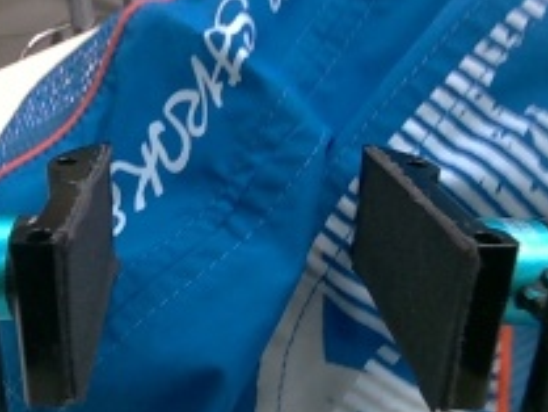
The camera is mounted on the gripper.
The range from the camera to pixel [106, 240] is nine centimetres.
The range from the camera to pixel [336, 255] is eleven centimetres.
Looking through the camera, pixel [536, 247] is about eight centimetres away.
